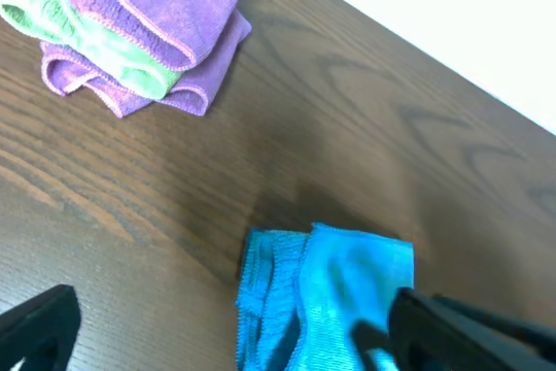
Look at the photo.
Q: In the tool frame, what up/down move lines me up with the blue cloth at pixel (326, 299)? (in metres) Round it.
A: 0.10 metres down
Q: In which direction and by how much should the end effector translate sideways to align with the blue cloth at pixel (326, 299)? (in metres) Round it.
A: 0.07 metres to the right
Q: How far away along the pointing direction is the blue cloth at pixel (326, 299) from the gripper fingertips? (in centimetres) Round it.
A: 11 centimetres
